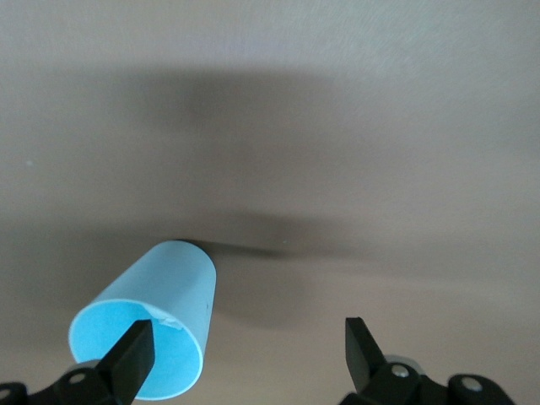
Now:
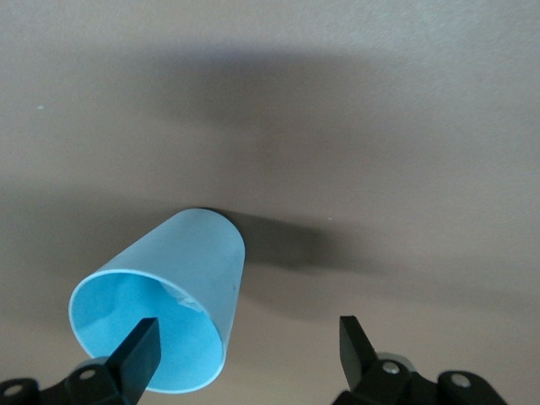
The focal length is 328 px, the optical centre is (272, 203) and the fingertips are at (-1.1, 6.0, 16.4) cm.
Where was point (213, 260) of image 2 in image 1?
[188, 284]
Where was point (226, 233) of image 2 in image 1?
[199, 260]
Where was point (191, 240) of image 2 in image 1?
[170, 268]
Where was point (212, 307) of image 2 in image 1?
[190, 324]
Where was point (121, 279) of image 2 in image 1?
[112, 308]
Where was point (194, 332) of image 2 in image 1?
[174, 348]
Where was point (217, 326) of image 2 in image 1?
[195, 339]
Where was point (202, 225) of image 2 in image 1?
[179, 255]
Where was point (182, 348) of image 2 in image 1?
[164, 362]
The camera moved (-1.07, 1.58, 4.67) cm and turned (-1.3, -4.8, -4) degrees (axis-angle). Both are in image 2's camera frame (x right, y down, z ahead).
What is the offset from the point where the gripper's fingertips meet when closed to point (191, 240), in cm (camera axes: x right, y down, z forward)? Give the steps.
Same point in image 1: (170, 268)
Lens distortion: small, but the point shifts too little to triangulate reliably
Estimated depth ≈ 17.4 cm
Right of the camera = (x - centre x) * depth / focal length = (191 - 272) * 17.4 / 328 = -4.3 cm
Down from the camera = (y - centre y) * depth / focal length = (240 - 203) * 17.4 / 328 = 2.0 cm
From the fingertips = (right, down, depth) - fingertips = (-4.3, 2.0, 17.4) - (-1.1, 6.0, 16.4) = (-3.2, -4.0, 1.0) cm
If I closed now, would that point be between the fingertips? no
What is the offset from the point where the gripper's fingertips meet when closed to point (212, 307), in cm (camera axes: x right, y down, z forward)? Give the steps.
Same point in image 1: (190, 324)
Lens distortion: small
Corrected for the turn = (190, 324) rotated by (1.3, 4.8, 4) degrees = (211, 309)
Parallax in y = 309 - 307 = 2 px, too small to triangulate
Estimated depth ≈ 14.5 cm
Right of the camera = (x - centre x) * depth / focal length = (212 - 272) * 14.5 / 328 = -2.7 cm
Down from the camera = (y - centre y) * depth / focal length = (307 - 203) * 14.5 / 328 = 4.6 cm
From the fingertips = (right, down, depth) - fingertips = (-2.7, 4.6, 14.5) - (-1.1, 6.0, 16.4) = (-1.6, -1.4, -1.9) cm
If I closed now, would that point be between the fingertips? maybe
